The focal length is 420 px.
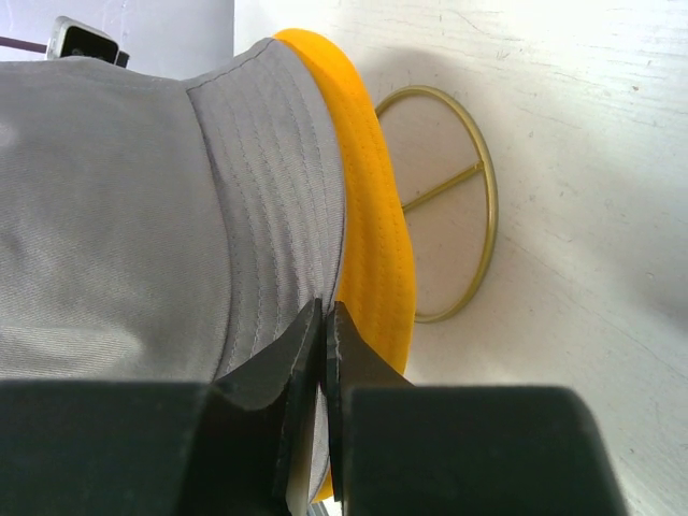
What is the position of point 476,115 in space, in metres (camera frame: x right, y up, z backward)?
(0.065, 0.074, -0.207)

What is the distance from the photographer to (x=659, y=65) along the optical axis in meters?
0.137

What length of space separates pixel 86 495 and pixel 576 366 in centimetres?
19.1

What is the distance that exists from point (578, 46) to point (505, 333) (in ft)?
0.421

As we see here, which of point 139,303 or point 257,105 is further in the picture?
point 257,105

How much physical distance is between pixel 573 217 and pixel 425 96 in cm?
11.3

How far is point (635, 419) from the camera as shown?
15.8 centimetres

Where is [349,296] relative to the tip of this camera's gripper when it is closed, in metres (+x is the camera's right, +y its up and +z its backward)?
(0.009, 0.004, -0.021)

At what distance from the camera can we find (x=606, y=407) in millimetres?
168

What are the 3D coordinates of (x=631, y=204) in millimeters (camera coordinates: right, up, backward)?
(104, 22, -150)

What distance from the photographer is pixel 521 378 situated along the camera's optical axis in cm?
20.4

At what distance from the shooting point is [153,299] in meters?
0.175

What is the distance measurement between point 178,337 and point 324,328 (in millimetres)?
84

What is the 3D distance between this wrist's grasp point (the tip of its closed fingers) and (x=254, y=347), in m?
0.050

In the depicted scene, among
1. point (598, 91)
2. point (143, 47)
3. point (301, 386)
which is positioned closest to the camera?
point (301, 386)

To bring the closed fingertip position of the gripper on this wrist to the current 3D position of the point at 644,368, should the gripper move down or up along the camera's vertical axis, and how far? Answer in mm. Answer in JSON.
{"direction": "down", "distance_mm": 22}

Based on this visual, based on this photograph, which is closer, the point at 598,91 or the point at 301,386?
the point at 301,386

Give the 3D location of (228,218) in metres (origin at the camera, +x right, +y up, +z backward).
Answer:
(-0.053, 0.021, -0.193)

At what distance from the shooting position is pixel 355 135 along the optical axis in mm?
177

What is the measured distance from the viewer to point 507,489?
0.097ft

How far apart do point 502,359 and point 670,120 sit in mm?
125

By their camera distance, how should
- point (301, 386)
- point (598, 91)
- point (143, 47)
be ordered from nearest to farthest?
1. point (301, 386)
2. point (598, 91)
3. point (143, 47)

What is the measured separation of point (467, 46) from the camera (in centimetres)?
20.7

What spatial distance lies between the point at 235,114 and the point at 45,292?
4.51 inches

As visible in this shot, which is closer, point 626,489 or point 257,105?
point 626,489

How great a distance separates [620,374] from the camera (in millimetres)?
161

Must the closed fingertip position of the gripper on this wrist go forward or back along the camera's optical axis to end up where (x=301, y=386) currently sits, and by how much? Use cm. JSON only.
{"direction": "back", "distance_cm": 7.1}
